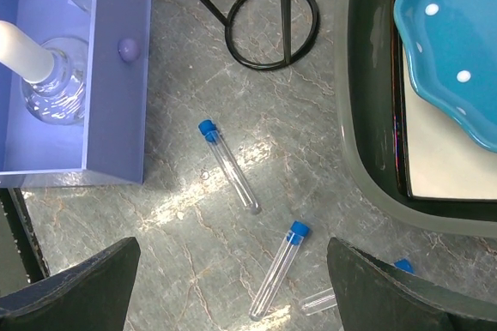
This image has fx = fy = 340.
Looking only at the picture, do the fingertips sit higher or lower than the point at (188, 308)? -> higher
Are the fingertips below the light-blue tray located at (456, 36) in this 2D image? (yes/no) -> yes
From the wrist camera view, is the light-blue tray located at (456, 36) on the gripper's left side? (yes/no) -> no
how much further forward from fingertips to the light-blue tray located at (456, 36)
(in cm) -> 12.8 centimeters
